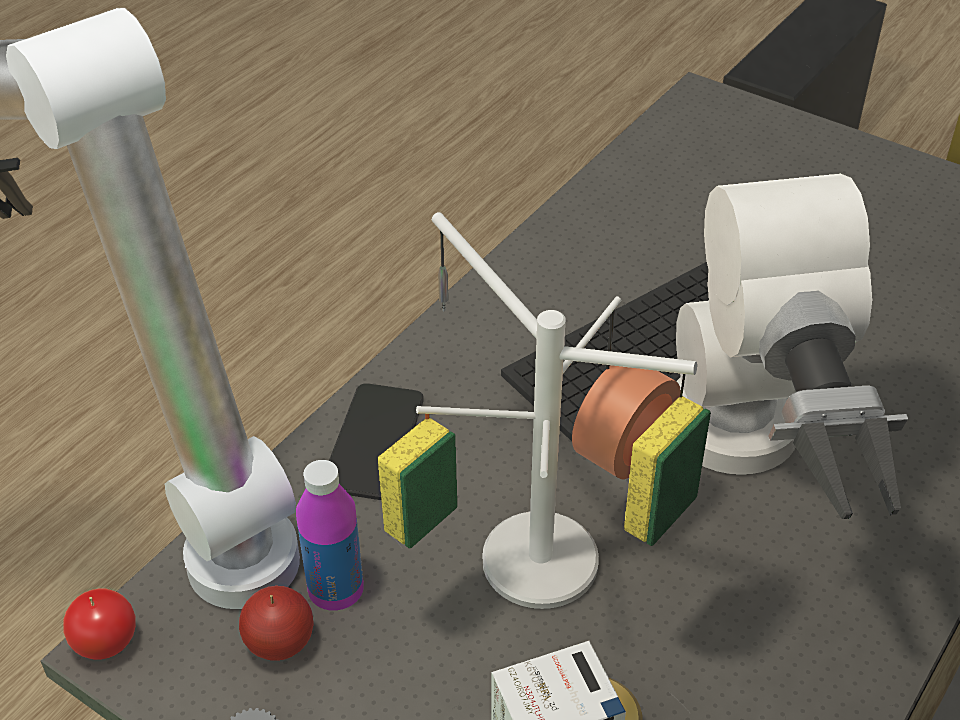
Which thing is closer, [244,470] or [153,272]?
[153,272]

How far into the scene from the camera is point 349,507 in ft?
3.862

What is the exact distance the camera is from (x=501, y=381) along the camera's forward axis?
147.0cm

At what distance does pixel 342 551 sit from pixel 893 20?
2687 millimetres

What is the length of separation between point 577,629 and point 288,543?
0.286 m

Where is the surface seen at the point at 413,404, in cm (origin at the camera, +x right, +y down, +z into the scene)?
(-7.2, 4.8, 143.3)

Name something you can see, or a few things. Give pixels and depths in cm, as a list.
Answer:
- sponge (666,470): 103.5 cm
- phone (372,434): 140.1 cm

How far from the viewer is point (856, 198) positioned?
45.46 inches

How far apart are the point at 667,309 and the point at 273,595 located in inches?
23.44

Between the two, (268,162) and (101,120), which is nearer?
(101,120)

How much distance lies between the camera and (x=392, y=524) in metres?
1.126

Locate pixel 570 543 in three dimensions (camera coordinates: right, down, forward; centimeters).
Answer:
(8.8, 17.9, 128.7)

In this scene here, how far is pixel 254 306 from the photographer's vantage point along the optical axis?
257.8cm

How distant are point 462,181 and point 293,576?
1.720 metres

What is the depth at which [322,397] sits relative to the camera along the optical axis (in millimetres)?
2396

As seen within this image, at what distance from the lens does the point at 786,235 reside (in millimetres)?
1141

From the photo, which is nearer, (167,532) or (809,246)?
(809,246)

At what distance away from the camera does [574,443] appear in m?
1.215
